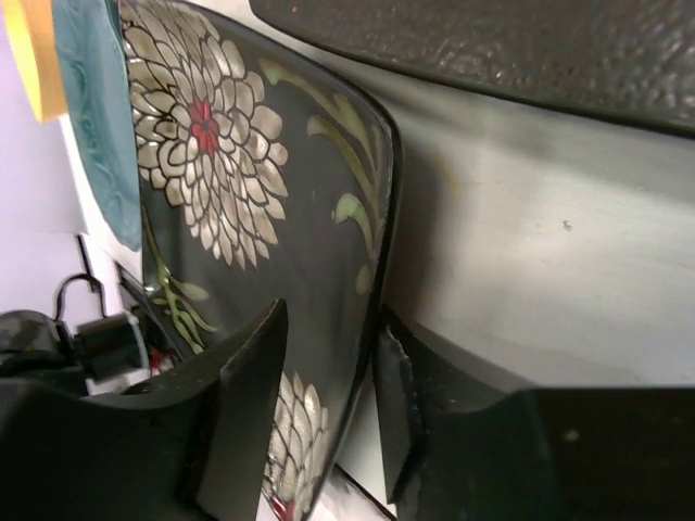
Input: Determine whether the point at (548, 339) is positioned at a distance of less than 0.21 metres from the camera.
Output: yes
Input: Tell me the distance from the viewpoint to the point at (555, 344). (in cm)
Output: In this image, the depth of the point at (555, 344) is roughly 10.0 centimetres.
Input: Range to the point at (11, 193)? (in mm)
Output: The range from the camera to the point at (11, 193) is 589 millimetres.
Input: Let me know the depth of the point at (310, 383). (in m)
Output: The estimated depth of the point at (310, 383) from the camera is 0.181 metres.
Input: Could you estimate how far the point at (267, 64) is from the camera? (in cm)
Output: In camera coordinates, the point at (267, 64) has a depth of 13.0 centimetres.
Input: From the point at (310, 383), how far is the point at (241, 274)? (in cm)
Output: From the point at (310, 383) to the point at (241, 274) it is 6.7 centimetres.
